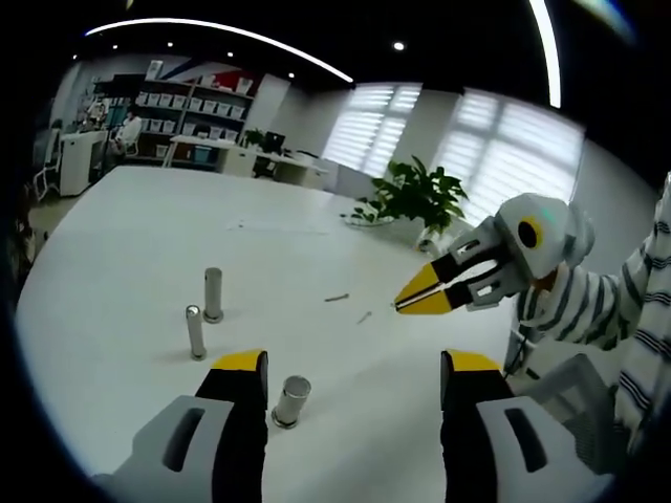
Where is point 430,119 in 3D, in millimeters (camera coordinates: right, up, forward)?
(1066, 1820, 2419)

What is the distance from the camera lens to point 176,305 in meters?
0.204

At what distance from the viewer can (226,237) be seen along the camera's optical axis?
0.393 metres

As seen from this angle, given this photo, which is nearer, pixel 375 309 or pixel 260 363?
pixel 260 363

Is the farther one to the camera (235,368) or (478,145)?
(478,145)

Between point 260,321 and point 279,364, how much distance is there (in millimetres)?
66

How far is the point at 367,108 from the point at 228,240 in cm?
387.1

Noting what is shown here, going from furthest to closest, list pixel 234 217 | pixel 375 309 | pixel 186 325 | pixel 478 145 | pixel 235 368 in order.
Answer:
pixel 478 145 > pixel 234 217 > pixel 375 309 > pixel 186 325 > pixel 235 368

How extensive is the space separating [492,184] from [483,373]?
2.540 metres

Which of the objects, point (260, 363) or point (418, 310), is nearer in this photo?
point (260, 363)

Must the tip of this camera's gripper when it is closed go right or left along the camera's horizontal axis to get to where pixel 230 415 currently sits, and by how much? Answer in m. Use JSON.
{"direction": "left", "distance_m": 0.043}

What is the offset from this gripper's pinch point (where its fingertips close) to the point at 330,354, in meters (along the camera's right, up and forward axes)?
(-0.027, -0.061, 0.135)

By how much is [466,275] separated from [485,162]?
6.271ft

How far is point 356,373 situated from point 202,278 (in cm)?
24.7

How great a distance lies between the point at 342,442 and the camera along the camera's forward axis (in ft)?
0.492

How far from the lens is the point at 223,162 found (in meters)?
2.272

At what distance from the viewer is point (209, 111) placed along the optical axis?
10.238 feet

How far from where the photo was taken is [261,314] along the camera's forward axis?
10.35 inches

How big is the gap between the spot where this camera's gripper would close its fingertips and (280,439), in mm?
117

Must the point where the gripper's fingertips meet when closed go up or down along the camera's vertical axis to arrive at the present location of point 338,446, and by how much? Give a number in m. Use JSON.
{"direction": "down", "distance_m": 0.113}

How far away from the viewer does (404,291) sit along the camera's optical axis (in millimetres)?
197

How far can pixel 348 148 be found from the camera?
353.8cm

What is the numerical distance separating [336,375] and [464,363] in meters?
0.175

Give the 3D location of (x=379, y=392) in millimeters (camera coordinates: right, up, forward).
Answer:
(33, -158, 221)

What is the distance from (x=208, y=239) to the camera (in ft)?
1.168

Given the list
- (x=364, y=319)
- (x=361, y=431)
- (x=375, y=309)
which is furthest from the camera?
(x=375, y=309)

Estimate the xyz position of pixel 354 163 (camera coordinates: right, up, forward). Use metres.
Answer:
(0.073, 1.513, 3.419)
